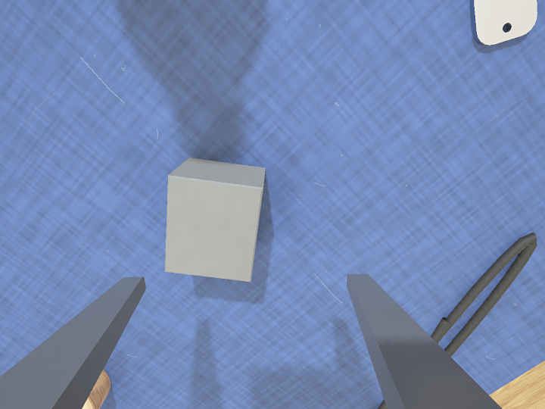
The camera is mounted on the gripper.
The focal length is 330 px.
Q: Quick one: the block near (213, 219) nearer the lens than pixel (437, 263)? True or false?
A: true
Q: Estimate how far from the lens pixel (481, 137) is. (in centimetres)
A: 17.2 centimetres
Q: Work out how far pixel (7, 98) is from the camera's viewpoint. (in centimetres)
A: 16.7 centimetres
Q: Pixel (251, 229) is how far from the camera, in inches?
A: 5.8 inches
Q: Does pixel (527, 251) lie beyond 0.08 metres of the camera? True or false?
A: true
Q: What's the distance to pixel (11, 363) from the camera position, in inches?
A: 8.7 inches
